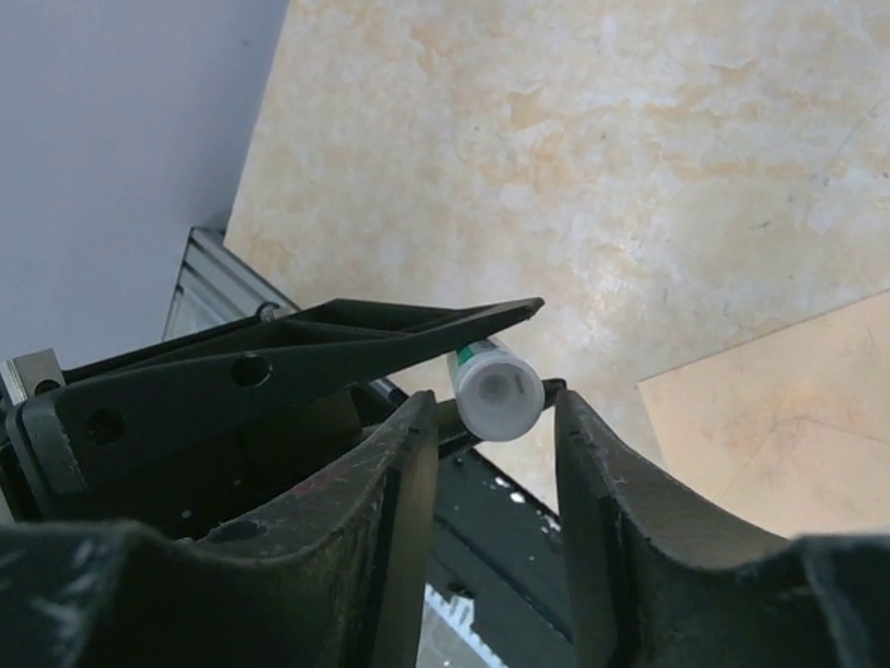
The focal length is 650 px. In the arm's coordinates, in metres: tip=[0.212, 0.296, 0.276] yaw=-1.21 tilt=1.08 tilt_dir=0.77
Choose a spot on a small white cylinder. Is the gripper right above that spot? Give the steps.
Small white cylinder: pixel (497, 386)
Going straight down, the gripper lands at: (496, 401)
Gap right in the picture ≈ 0.000 m
Gap up in the picture ≈ 0.004 m
Picture right, in the arm's axes = (cos(yaw), sin(yaw)) = (cos(-1.21), sin(-1.21)) = (0.353, -0.936)
Picture up, in the arm's axes = (-sin(yaw), cos(yaw)) = (0.936, 0.353)
Move = gap right · picture right + gap up · picture up = 0.000 · (0.353, -0.936) + 0.004 · (0.936, 0.353) = (0.004, 0.001) m
Target = tip + move = (0.212, 0.296) + (0.004, 0.001) = (0.216, 0.297) m
Distance to move = √(0.004² + 0.001²) = 0.004 m
Lined up (within 0.02 m)? 0.004 < 0.02, so yes
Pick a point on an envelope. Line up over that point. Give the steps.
Envelope: pixel (815, 431)
Going straight down, the gripper lands at: (496, 401)
Gap right in the picture ≈ 0.017 m
Gap up in the picture ≈ -0.029 m
Picture right, in the arm's axes = (cos(yaw), sin(yaw)) = (cos(-1.21), sin(-1.21)) = (0.353, -0.936)
Picture up, in the arm's axes = (-sin(yaw), cos(yaw)) = (0.936, 0.353)
Move = gap right · picture right + gap up · picture up = 0.017 · (0.353, -0.936) + (-0.029) · (0.936, 0.353) = (-0.021, -0.026) m
Target = tip + move = (0.212, 0.296) + (-0.021, -0.026) = (0.191, 0.270) m
Distance to move = √((-0.021)² + (-0.026)²) = 0.033 m
Lined up before moving (within 0.02 m)? 0.033 ≥ 0.02, so no
